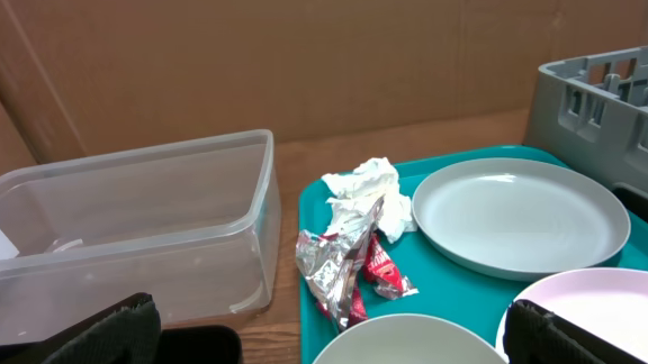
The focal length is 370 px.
Question: Need depth of the surface at (322,160) from the camera. A rough figure will do.
Answer: 55 cm

Question: What's the range from the camera to the surface at (597,289)? A rough figure will do.
Answer: 25 cm

Question: Depth ordering question: the surface at (425,115) in front of the surface at (533,247) relative to the camera?
Answer: nope

